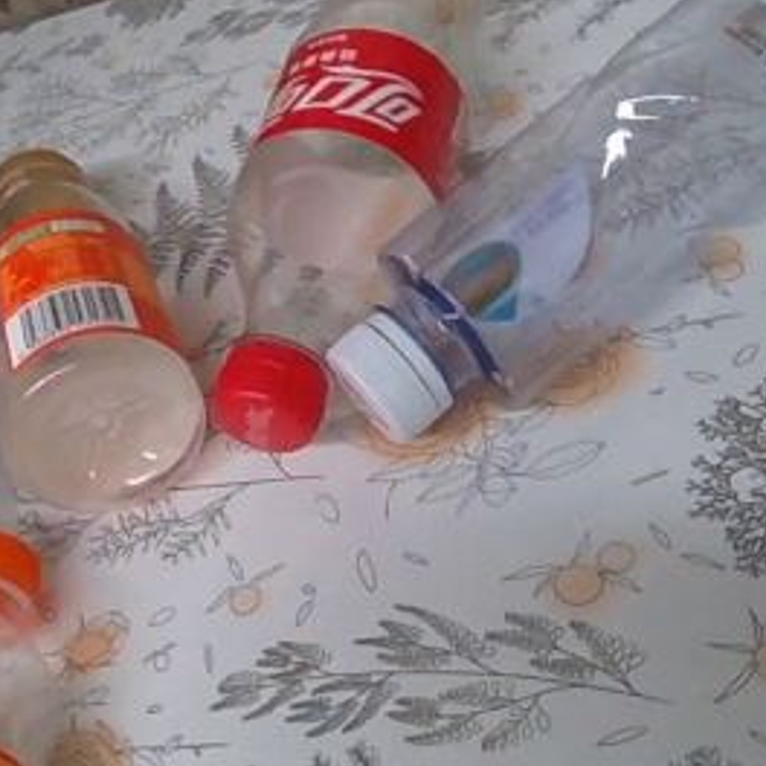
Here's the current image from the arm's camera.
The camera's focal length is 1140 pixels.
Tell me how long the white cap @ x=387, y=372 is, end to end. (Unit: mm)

Roughly 31 mm at its longest.

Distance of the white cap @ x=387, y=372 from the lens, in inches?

About 11.2 in from the camera.

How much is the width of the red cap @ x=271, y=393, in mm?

29 mm

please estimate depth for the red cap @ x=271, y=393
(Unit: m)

About 0.295 m.

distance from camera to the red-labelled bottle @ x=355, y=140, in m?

Depth: 0.319 m.

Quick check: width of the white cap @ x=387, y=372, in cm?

The white cap @ x=387, y=372: about 2.1 cm.

